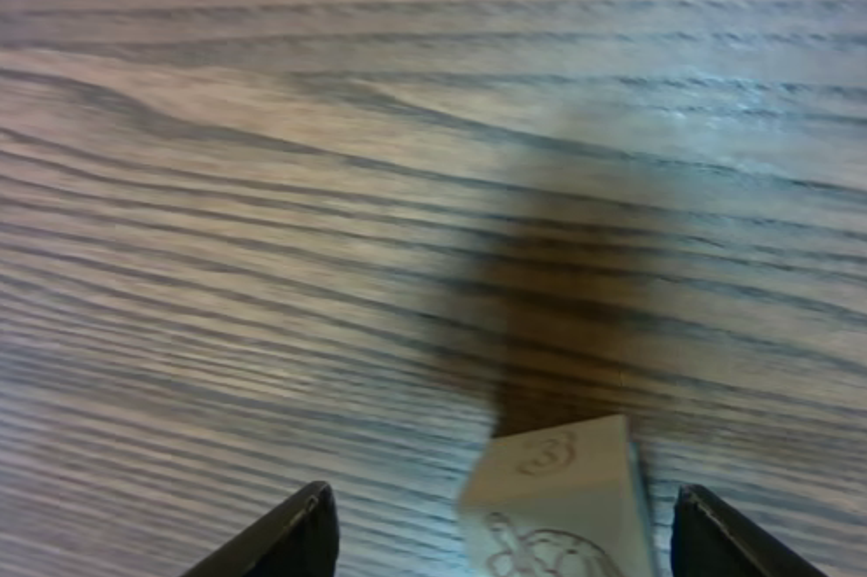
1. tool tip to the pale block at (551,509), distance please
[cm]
The separation between the fingertips and the pale block at (551,509) measures 0.9 centimetres.
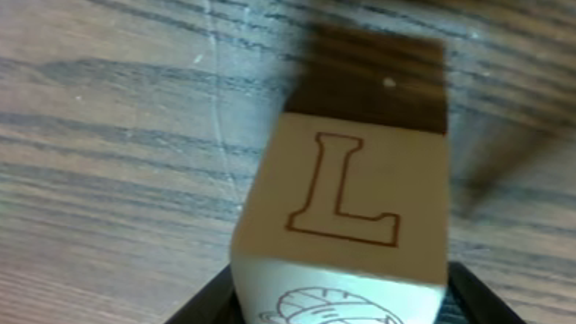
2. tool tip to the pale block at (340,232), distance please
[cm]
The separation between the fingertips and the pale block at (340,232) measures 2.8 centimetres.
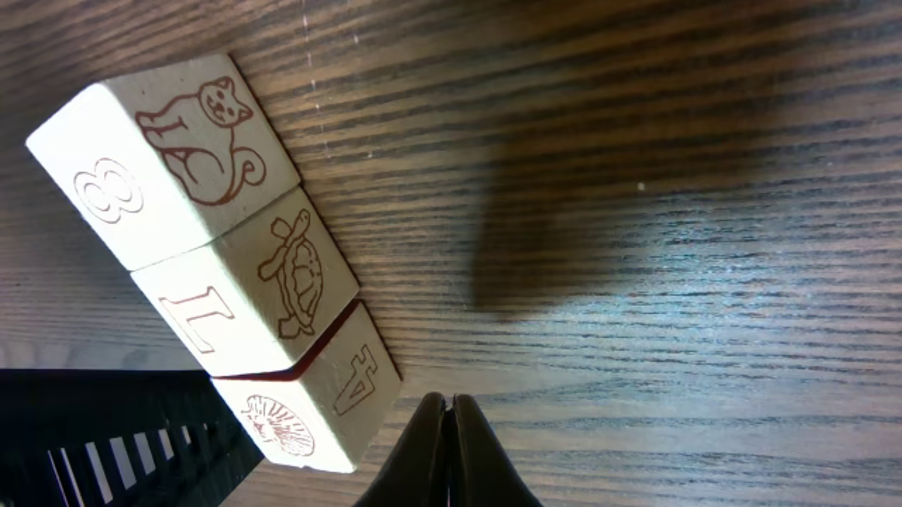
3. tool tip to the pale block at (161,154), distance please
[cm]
The separation between the fingertips and the pale block at (161,154) measures 7.3 centimetres.
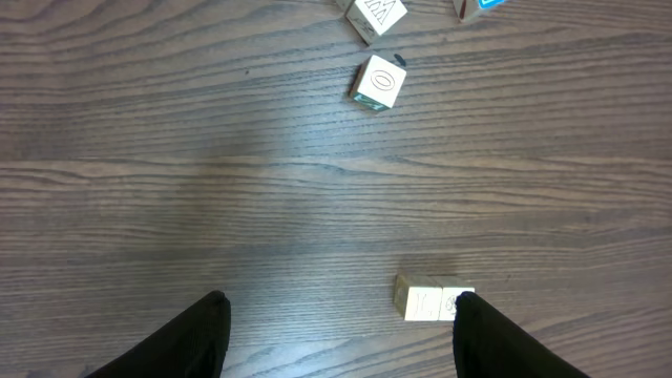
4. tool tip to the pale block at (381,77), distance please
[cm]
The separation between the fingertips and the pale block at (381,77) measures 20.2 centimetres.
